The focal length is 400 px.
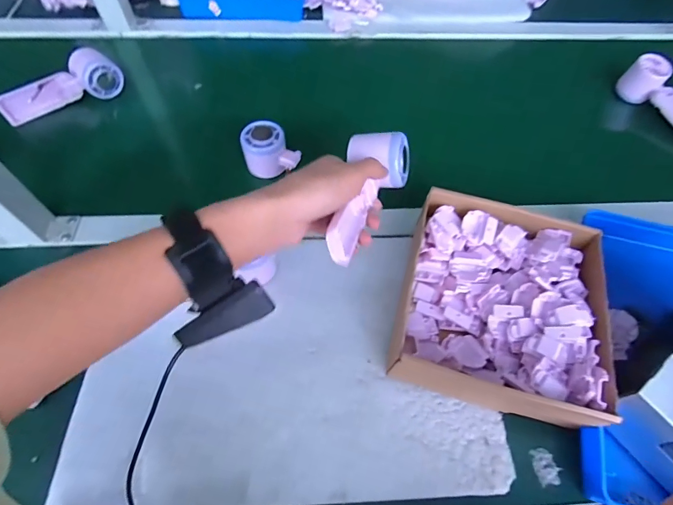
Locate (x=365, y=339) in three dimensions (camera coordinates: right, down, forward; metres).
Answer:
(0.031, 0.091, 0.409)

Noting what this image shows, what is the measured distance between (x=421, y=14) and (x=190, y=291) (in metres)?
0.765

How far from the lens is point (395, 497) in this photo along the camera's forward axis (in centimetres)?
35.2

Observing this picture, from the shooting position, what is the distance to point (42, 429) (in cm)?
38.0

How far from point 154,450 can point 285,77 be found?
2.444ft

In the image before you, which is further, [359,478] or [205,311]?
[359,478]

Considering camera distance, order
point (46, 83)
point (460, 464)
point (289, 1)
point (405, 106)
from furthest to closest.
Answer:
point (405, 106) → point (289, 1) → point (46, 83) → point (460, 464)

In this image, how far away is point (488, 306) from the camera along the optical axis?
40.2cm

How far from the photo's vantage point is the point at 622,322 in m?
0.417

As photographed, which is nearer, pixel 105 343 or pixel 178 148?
pixel 105 343

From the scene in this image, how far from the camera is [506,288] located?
1.359 ft

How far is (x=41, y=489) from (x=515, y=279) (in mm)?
486

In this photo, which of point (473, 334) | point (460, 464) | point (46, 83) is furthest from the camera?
point (46, 83)

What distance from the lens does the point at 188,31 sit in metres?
0.745

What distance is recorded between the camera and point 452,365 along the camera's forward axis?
38.1 centimetres

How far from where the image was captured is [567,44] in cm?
73.5

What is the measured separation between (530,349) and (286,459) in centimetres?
25.3

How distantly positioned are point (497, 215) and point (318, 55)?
580 mm

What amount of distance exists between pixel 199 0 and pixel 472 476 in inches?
33.39

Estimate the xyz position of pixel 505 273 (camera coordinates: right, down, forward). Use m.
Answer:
(0.186, 0.023, 0.426)

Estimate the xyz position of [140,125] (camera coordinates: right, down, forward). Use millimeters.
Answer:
(-370, -240, 771)

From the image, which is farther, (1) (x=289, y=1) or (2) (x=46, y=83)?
(1) (x=289, y=1)

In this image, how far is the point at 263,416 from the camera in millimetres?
380
